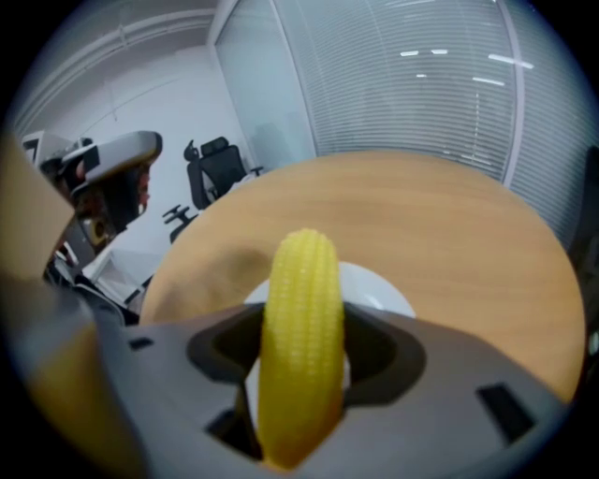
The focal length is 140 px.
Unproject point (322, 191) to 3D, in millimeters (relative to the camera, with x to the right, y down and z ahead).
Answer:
(48, -104, 320)

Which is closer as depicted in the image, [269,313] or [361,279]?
[269,313]

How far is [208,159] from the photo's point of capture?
1.32 m

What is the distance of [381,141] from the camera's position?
1.874ft

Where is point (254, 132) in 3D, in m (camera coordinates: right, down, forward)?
(-0.511, -1.106, 1.269)

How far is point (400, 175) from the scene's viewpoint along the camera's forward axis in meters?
0.31

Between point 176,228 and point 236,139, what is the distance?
4.143 feet

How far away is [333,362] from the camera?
7.0 centimetres

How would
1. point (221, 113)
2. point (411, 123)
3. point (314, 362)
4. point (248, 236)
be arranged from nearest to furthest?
point (314, 362) → point (248, 236) → point (411, 123) → point (221, 113)

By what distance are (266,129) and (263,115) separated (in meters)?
0.13

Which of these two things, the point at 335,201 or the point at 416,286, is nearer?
the point at 416,286

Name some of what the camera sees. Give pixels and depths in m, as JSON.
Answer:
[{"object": "white plate", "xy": [380, 288], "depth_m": 0.111}, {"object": "corn cob", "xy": [300, 327], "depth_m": 0.073}]

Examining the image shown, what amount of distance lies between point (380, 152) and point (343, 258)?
0.67m

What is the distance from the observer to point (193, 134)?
1162 millimetres

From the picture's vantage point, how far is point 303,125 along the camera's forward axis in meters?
0.84

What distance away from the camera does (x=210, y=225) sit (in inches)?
12.93

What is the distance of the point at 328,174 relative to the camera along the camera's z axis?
1.362ft

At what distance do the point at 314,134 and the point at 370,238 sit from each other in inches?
37.43
